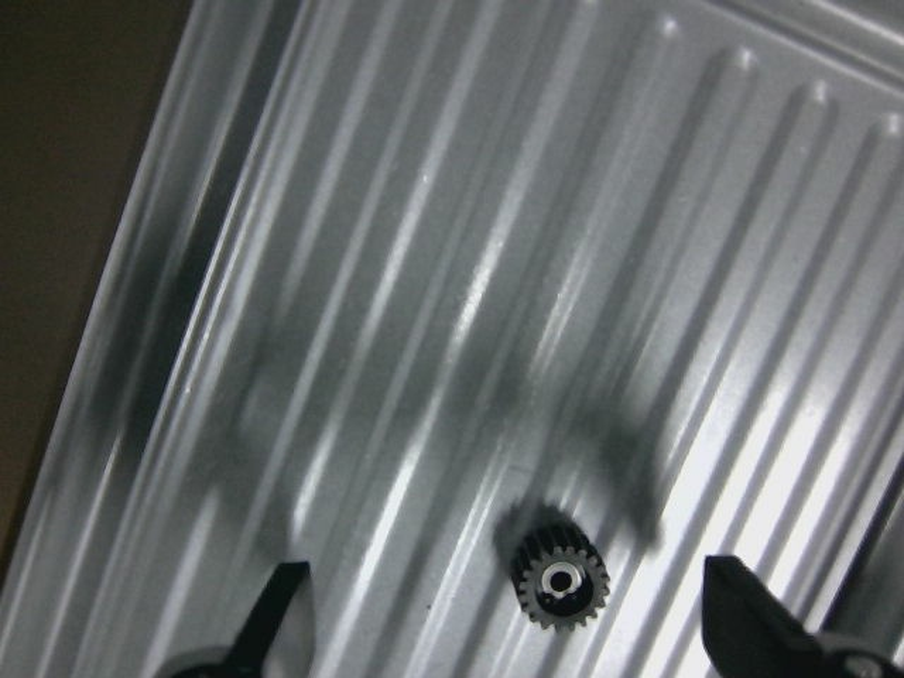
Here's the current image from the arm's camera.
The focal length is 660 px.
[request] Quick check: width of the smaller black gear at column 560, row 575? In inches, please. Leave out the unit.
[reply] 0.8
